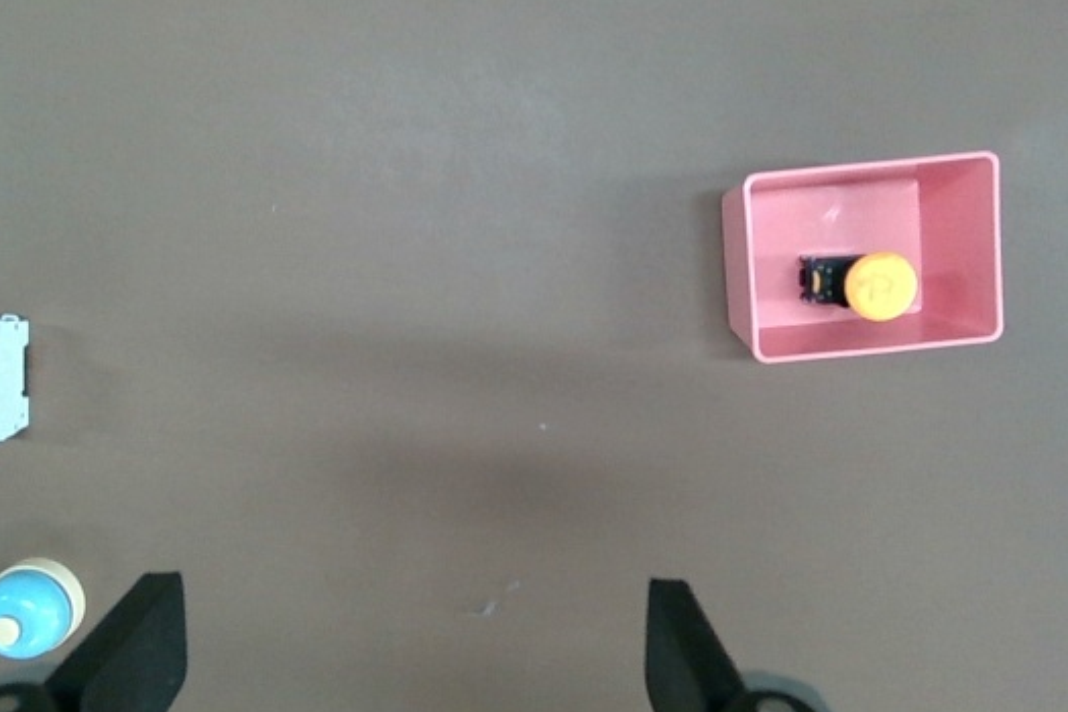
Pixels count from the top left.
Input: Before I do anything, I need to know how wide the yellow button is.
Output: 0.04 m
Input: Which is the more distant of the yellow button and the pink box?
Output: the pink box
